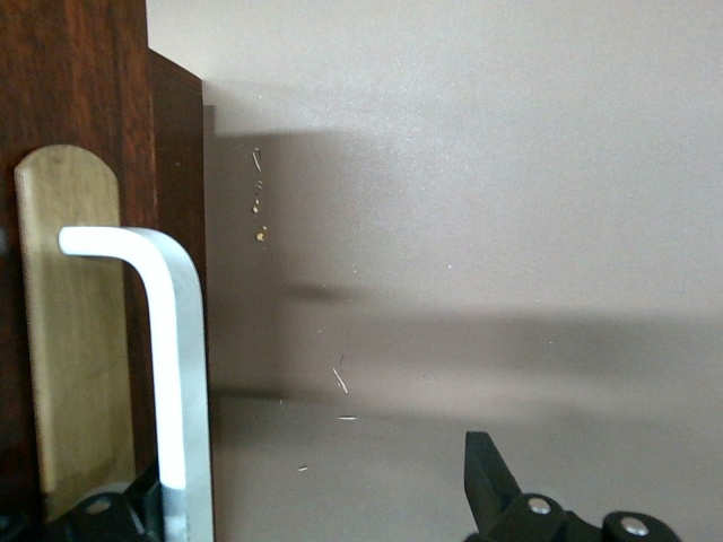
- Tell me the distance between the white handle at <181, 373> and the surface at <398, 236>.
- approximately 16.2 centimeters
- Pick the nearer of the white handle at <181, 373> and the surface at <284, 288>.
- the white handle at <181, 373>
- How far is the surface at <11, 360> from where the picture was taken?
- approximately 11.0 centimeters
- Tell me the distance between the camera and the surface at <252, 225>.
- approximately 26.7 centimeters
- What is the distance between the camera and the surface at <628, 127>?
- approximately 21.8 centimeters
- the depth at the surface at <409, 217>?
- approximately 24.7 centimeters
